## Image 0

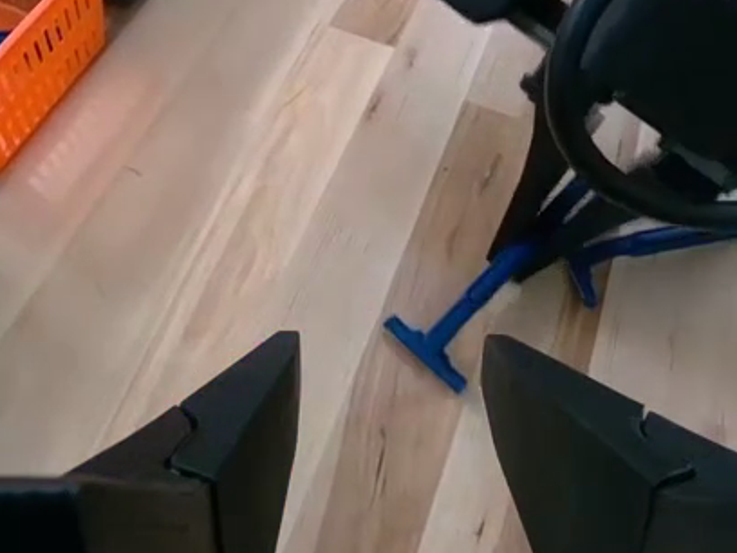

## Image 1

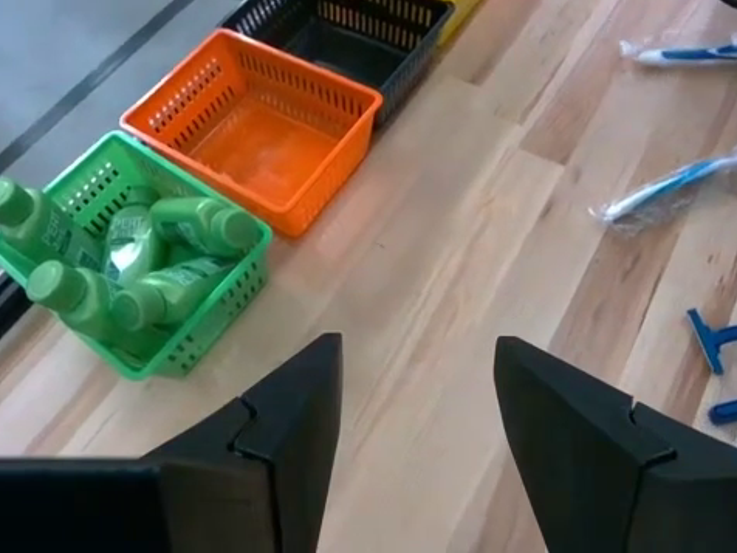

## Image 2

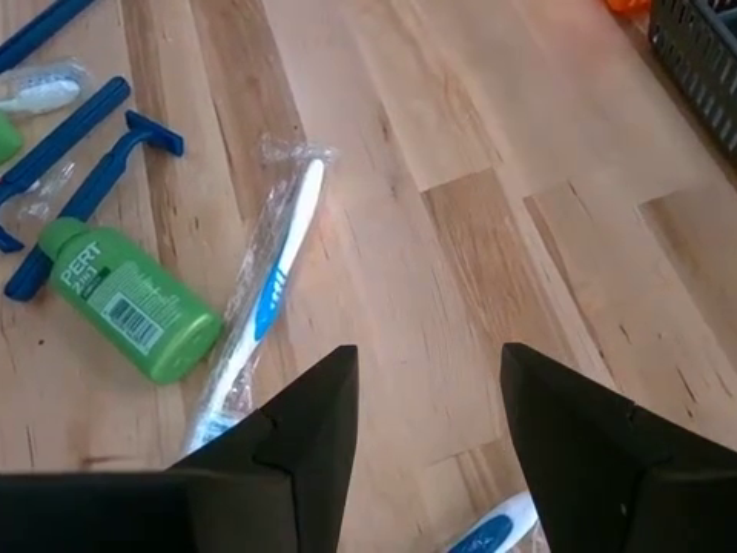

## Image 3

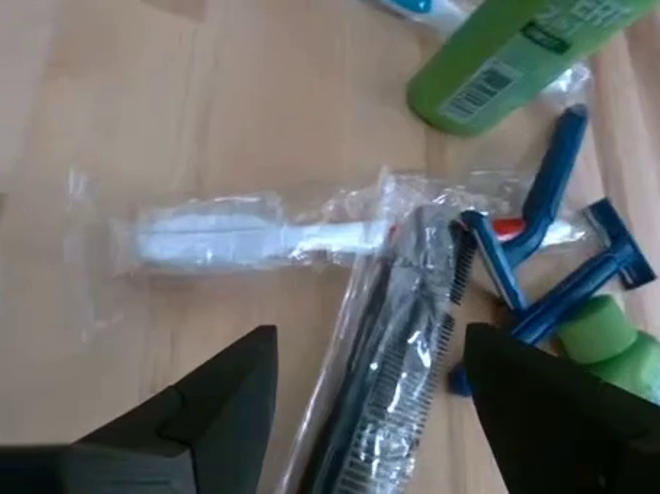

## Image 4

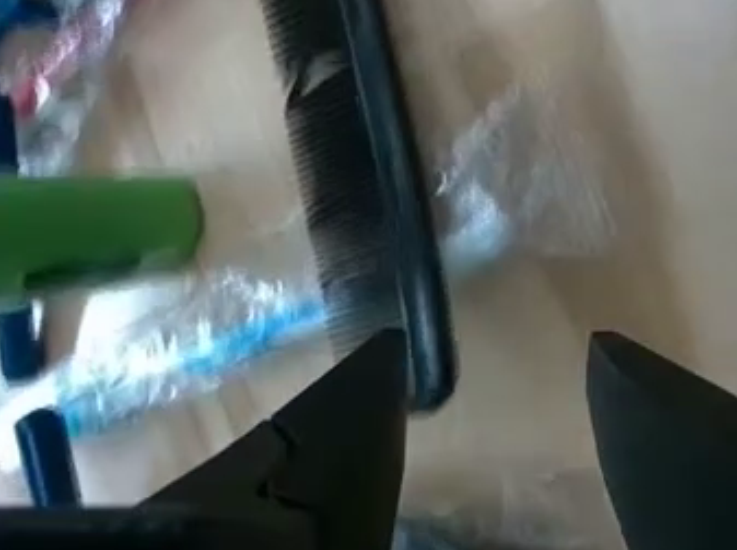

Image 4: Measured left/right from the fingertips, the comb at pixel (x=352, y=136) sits 26 millimeters to the left.
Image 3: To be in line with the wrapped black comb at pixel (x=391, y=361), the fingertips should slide 5 millimeters to the right.
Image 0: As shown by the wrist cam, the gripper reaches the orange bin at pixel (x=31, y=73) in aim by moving up.
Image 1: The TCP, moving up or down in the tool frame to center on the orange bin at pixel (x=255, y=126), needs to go 33 millimeters up.
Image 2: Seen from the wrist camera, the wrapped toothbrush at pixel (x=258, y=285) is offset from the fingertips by 71 millimeters to the left.
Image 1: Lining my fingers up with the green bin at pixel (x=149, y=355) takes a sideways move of 141 millimeters to the left.
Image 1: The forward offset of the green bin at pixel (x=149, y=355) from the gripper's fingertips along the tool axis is 160 millimeters.
